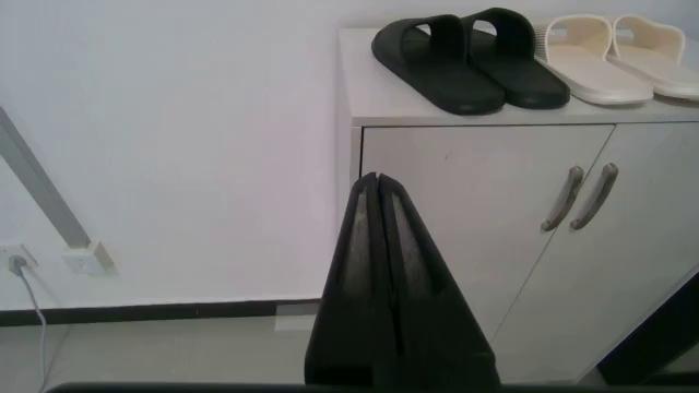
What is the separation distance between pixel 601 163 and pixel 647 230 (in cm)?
17.4

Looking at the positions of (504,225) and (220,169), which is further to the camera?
(220,169)

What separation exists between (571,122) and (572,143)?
2.8 centimetres

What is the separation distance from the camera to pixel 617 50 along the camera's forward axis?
16.54 inches

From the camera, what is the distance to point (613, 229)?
47.2 centimetres

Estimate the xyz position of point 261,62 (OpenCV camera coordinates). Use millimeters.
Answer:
(-138, -232, 593)

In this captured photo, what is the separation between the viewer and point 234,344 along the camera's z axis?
3.204 feet

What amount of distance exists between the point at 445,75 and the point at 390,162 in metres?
0.11

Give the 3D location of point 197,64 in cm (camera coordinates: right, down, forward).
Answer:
(-24.4, -22.7, 58.9)

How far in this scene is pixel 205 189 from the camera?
2.437 ft

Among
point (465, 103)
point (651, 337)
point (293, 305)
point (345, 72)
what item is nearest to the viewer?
point (465, 103)

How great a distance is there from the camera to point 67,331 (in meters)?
0.98

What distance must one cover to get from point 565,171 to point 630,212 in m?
0.14

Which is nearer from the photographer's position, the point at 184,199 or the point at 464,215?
the point at 464,215

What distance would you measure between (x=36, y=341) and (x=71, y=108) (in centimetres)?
73.2

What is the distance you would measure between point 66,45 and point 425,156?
23.16 inches

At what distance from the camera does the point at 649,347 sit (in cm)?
69.7

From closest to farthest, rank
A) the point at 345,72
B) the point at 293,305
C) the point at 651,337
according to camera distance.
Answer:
the point at 345,72 → the point at 651,337 → the point at 293,305

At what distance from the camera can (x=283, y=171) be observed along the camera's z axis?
72.8cm

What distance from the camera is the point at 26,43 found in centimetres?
55.1

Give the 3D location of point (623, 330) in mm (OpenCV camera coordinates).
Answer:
(534, 246, 668)

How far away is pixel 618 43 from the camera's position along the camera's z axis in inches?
17.55

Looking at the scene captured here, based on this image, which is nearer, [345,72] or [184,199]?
[345,72]
